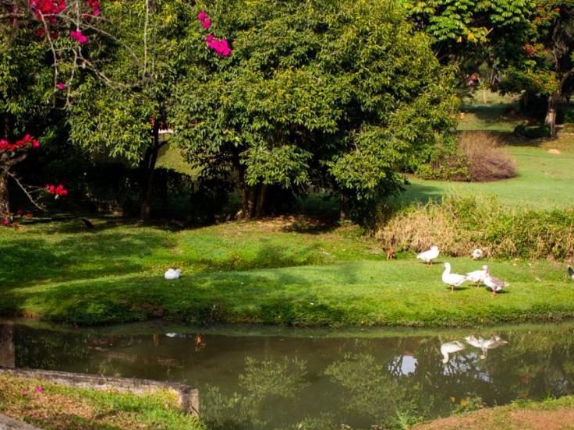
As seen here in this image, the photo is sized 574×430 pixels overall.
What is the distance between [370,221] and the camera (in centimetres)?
2476

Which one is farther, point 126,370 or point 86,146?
point 86,146

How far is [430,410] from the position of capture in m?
11.5

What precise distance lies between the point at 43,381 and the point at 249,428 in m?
2.50

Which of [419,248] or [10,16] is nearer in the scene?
[10,16]

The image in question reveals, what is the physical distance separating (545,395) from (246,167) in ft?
46.6

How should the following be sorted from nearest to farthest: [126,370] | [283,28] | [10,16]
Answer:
1. [10,16]
2. [126,370]
3. [283,28]

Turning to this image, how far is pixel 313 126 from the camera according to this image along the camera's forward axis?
21.7 metres

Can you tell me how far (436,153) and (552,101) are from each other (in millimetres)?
28436

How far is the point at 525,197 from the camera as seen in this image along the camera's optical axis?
30131 mm

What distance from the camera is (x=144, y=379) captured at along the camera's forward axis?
10109mm

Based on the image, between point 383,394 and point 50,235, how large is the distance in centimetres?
1289

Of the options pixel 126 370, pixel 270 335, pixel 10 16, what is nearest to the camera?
pixel 10 16

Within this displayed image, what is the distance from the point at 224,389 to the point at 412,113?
13034 mm

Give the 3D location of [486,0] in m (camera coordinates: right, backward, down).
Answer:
(9.37, -41.81, -10.09)

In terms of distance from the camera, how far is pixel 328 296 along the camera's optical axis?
17.3 meters

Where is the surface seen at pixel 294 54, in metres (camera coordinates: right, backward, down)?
(0.18, -22.19, -4.06)

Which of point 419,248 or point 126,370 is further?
point 419,248

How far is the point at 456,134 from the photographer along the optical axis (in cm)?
3567

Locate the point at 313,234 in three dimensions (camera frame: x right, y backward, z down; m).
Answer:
(0.75, -24.54, 0.56)

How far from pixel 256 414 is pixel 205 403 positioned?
0.75m

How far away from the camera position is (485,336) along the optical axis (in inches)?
631

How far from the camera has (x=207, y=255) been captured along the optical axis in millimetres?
21655
